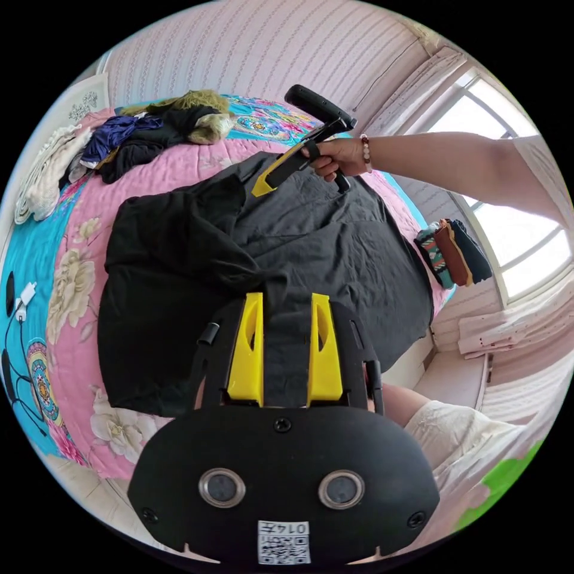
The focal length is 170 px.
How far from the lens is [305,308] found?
35.1 centimetres

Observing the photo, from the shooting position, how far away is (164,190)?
0.322 m

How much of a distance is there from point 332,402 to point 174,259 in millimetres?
317

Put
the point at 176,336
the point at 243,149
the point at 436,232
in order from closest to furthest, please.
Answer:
the point at 176,336, the point at 243,149, the point at 436,232

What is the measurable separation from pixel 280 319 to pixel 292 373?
105 millimetres

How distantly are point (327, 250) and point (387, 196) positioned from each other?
841 mm

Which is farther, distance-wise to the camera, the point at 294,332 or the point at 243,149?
the point at 243,149

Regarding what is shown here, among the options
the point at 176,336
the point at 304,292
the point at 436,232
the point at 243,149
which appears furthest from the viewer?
the point at 436,232

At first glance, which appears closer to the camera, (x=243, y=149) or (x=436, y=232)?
(x=243, y=149)

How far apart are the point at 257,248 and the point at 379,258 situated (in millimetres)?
454

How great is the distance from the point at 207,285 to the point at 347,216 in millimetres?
533

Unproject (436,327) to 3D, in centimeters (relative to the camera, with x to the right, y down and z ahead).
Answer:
(182.5, 44.5, 159.1)

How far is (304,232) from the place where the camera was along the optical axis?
0.445 metres

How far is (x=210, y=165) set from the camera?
411 millimetres

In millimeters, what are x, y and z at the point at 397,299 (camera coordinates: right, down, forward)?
(384, 27, 533)

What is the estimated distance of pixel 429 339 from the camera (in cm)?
161.6

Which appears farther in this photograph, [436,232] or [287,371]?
[436,232]

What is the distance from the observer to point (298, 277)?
381mm

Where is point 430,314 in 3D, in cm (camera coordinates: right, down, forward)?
(68.7, 10.8, 65.3)

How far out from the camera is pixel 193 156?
401mm

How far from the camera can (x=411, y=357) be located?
138.2 cm

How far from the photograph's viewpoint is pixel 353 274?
0.475 meters

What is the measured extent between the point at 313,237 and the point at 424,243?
31.83 inches
